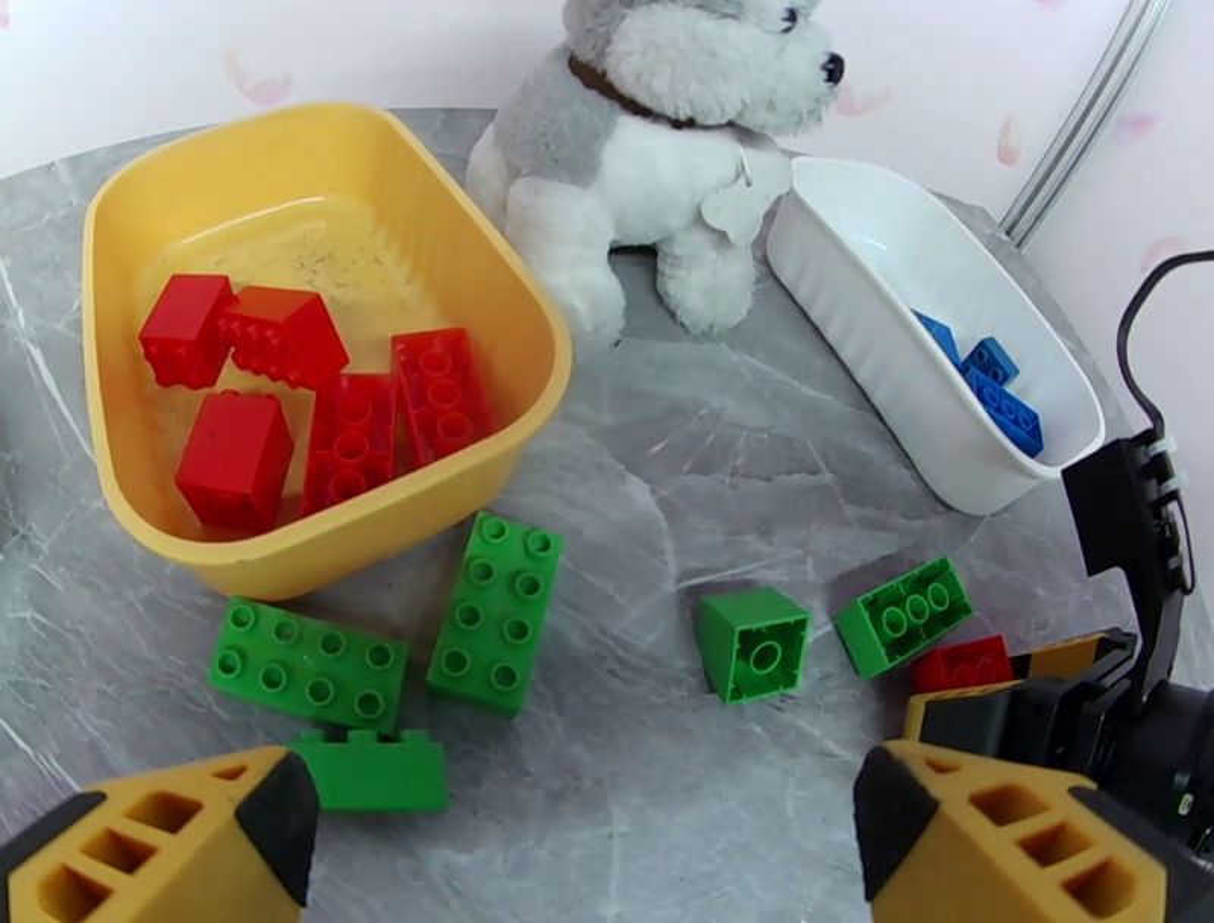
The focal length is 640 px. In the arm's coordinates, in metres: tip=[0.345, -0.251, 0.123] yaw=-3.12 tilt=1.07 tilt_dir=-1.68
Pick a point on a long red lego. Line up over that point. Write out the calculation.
Long red lego: pixel (237, 453)
Spot straight below the gripper: (513, 815)
Gap right in the picture: about -0.106 m
Gap up in the picture: about 0.102 m
Picture right, in the arm's axes = (cos(yaw), sin(yaw)) = (cos(-3.12), sin(-3.12)) = (-1.000, -0.022)
Picture up, in the arm's axes = (-sin(yaw), cos(yaw)) = (0.022, -1.000)
Move = gap right * picture right + gap up * picture up = -0.106 * (-1.000, -0.022) + 0.102 * (0.022, -1.000) = (0.108, -0.100) m
Target = tip + move = (0.345, -0.251) + (0.108, -0.100) = (0.453, -0.351) m
Distance to move = sqrt(0.108^2 + (-0.100)^2) = 0.147 m
Lined up before moving (within 0.02 m)? 0.147 >= 0.02, so no
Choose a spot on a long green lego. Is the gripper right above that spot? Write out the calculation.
Long green lego: pixel (305, 668)
Spot straight below the gripper: (513, 815)
Gap right in the picture: about -0.070 m
Gap up in the picture: about 0.039 m
Picture right, in the arm's axes = (cos(yaw), sin(yaw)) = (cos(-3.12), sin(-3.12)) = (-1.000, -0.022)
Picture up, in the arm's axes = (-sin(yaw), cos(yaw)) = (0.022, -1.000)
Move = gap right * picture right + gap up * picture up = -0.070 * (-1.000, -0.022) + 0.039 * (0.022, -1.000) = (0.071, -0.037) m
Target = tip + move = (0.345, -0.251) + (0.071, -0.037) = (0.416, -0.288) m
Distance to move = sqrt(0.071^2 + (-0.037)^2) = 0.080 m
Lined up (within 0.02 m)? 0.080 >= 0.02, so no
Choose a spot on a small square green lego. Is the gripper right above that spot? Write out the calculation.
Small square green lego: pixel (751, 632)
Spot straight below the gripper: (513, 815)
Gap right in the picture: about 0.079 m
Gap up in the picture: about 0.063 m
Picture right, in the arm's axes = (cos(yaw), sin(yaw)) = (cos(-3.12), sin(-3.12)) = (-1.000, -0.022)
Picture up, in the arm's axes = (-sin(yaw), cos(yaw)) = (0.022, -1.000)
Move = gap right * picture right + gap up * picture up = 0.079 * (-1.000, -0.022) + 0.063 * (0.022, -1.000) = (-0.078, -0.065) m
Target = tip + move = (0.345, -0.251) + (-0.078, -0.065) = (0.267, -0.316) m
Distance to move = sqrt((-0.078)^2 + (-0.065)^2) = 0.102 m
Lined up (within 0.02 m)? 0.102 >= 0.02, so no
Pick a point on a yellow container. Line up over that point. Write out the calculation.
Yellow container: pixel (322, 196)
Spot straight below the gripper: (513, 815)
Gap right in the picture: about -0.130 m
Gap up in the picture: about 0.288 m
Picture right, in the arm's axes = (cos(yaw), sin(yaw)) = (cos(-3.12), sin(-3.12)) = (-1.000, -0.022)
Picture up, in the arm's axes = (-sin(yaw), cos(yaw)) = (0.022, -1.000)
Move = gap right * picture right + gap up * picture up = -0.130 * (-1.000, -0.022) + 0.288 * (0.022, -1.000) = (0.136, -0.285) m
Target = tip + move = (0.345, -0.251) + (0.136, -0.285) = (0.481, -0.536) m
Distance to move = sqrt(0.136^2 + (-0.285)^2) = 0.316 m
Lined up before moving (within 0.02 m)? 0.316 >= 0.02, so no
